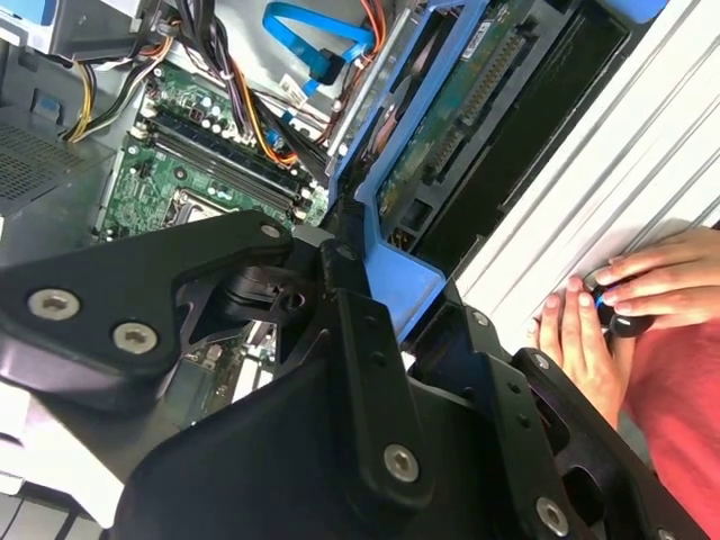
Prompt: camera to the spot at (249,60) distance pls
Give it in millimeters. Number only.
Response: 371

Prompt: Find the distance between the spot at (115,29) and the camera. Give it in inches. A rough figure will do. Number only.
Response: 11

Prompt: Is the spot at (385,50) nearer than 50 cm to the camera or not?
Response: yes

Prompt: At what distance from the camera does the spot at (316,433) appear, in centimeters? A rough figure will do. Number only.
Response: 7

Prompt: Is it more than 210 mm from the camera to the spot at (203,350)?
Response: yes

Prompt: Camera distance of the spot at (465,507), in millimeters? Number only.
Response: 72

